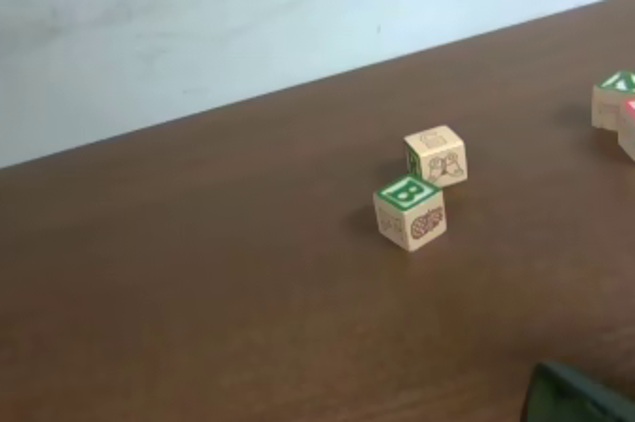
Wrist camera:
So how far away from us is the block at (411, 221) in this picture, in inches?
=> 14.0 in
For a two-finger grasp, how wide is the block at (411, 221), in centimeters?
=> 4.3 cm
